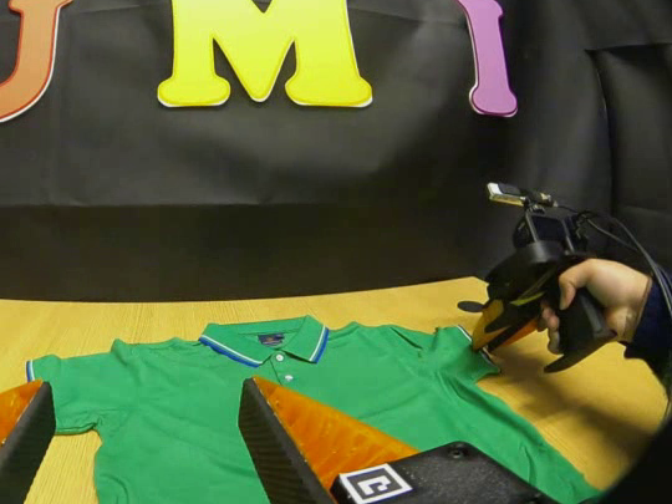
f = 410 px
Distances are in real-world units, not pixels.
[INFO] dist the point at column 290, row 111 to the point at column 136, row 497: 55.9 cm.
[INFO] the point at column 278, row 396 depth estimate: 13.9 cm.
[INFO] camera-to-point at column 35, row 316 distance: 43.5 cm.
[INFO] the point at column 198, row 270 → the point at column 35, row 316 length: 26.0 cm.
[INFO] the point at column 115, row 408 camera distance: 28.7 cm.
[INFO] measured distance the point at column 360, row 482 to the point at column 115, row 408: 29.9 cm.
